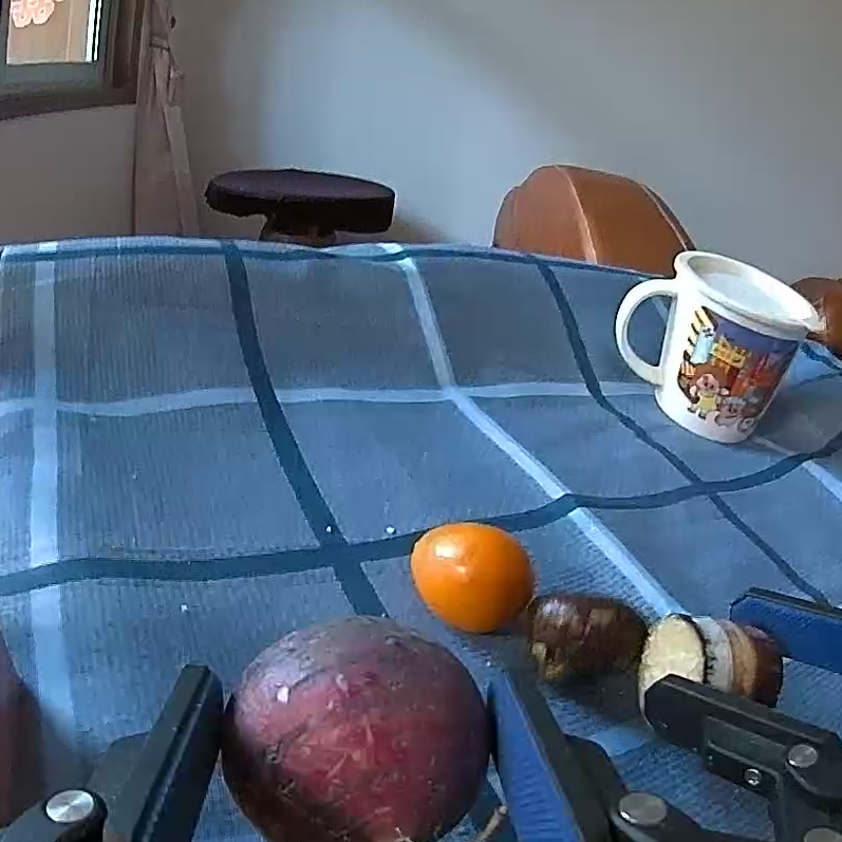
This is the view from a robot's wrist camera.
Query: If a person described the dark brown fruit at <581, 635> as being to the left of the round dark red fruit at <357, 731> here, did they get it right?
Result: no
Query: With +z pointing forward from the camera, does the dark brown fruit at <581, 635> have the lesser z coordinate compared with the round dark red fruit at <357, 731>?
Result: no
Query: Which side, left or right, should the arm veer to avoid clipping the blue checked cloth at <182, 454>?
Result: right
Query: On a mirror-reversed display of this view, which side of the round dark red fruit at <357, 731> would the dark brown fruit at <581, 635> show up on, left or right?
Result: left
